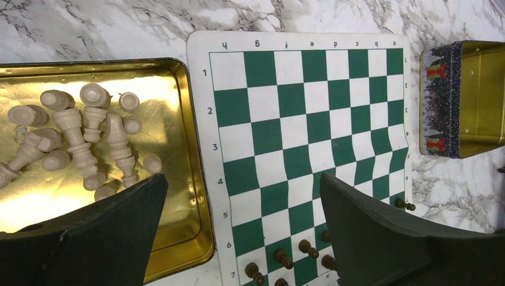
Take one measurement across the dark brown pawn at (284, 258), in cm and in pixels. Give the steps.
Real size: about 2.8 cm
Endpoints: (274, 251), (293, 265)
Size in pixels = sqrt((293 - 274)^2 + (265 - 251)^2) = 24 px
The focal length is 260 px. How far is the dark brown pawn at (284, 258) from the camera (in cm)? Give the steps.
Depth = focal length * real size / size in pixels = 260 * 2.8 / 24 = 30.3 cm
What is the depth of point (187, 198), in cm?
25.6
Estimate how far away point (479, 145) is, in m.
0.454
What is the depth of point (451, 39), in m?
0.432
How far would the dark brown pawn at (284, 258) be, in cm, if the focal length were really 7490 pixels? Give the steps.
Depth = focal length * real size / size in pixels = 7490 * 2.8 / 24 = 873.8 cm
